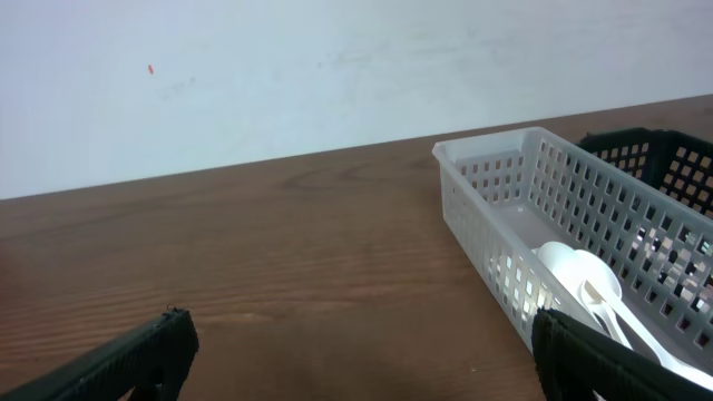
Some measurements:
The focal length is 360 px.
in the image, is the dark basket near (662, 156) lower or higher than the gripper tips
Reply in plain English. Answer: The dark basket near (662, 156) is higher in the image.
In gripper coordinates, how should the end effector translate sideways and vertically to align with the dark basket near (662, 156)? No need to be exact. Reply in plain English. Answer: Shift 312 millimeters right and 49 millimeters down.
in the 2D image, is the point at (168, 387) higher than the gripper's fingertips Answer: No.
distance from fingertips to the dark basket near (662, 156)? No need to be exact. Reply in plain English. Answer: 424 millimeters from the fingertips.
